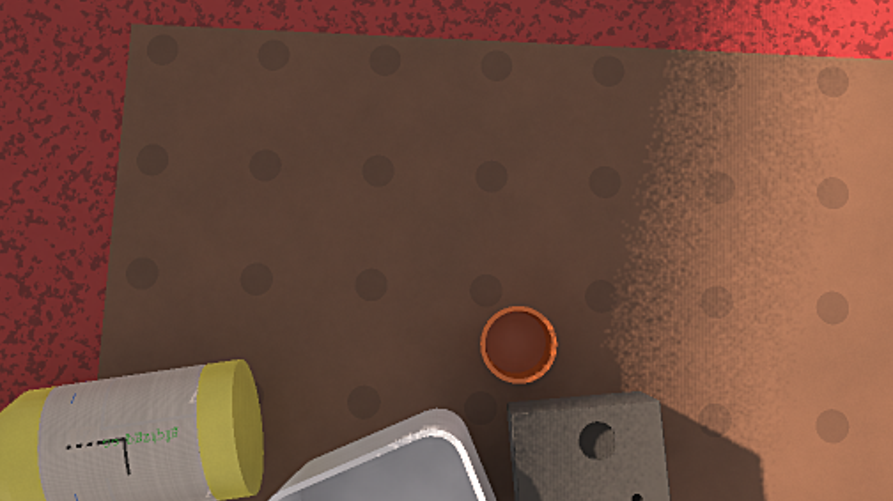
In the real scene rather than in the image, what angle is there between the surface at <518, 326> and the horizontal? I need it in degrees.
0 degrees

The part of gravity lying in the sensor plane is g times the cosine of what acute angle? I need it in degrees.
87 degrees

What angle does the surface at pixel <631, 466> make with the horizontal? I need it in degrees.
0 degrees

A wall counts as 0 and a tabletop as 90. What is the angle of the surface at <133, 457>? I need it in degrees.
83 degrees

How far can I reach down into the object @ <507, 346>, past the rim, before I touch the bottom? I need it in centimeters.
3 centimeters

